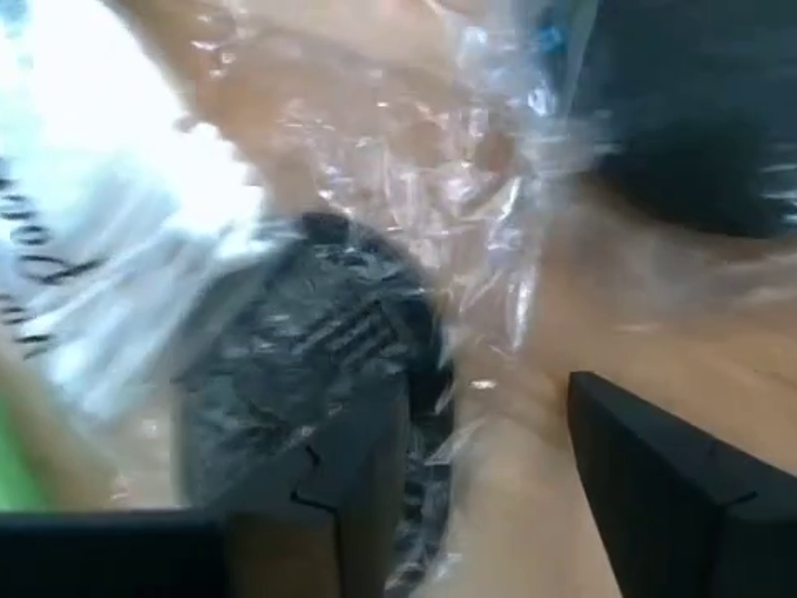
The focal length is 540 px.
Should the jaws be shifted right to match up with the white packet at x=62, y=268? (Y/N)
N
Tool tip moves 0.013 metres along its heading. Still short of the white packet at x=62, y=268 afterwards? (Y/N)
Y
